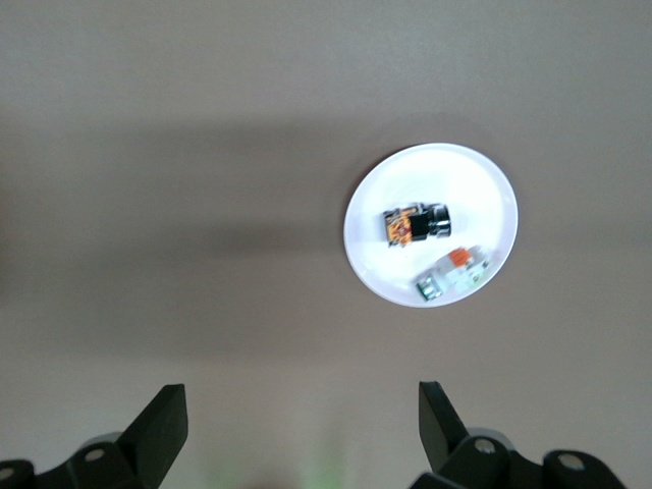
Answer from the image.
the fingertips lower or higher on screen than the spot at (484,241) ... Lower.
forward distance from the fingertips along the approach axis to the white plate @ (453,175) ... 263 mm.
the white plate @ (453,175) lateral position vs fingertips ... Right: 146 mm.
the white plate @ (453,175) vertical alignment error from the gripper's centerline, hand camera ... Up: 104 mm.
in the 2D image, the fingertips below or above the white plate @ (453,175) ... Below.
